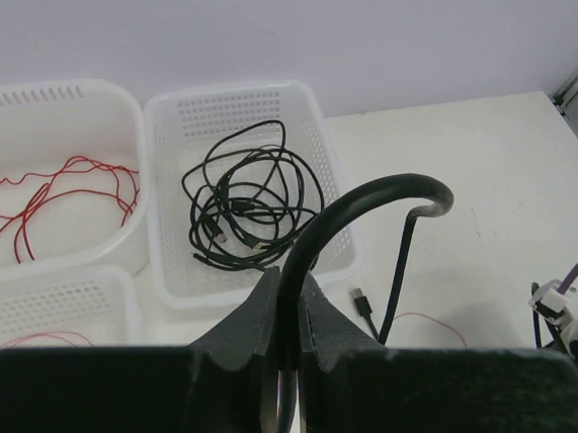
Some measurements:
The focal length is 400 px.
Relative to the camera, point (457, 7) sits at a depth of 60.6 cm.
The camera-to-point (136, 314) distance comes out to 45.1 cm.
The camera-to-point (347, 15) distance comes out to 57.6 cm.
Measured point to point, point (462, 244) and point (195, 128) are 47.5 cm apart.
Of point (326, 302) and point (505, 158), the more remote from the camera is point (505, 158).
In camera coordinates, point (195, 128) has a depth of 66.7 cm.
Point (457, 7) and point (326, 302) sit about 65.5 cm from each other.
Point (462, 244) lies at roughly 63.4 cm from the camera.
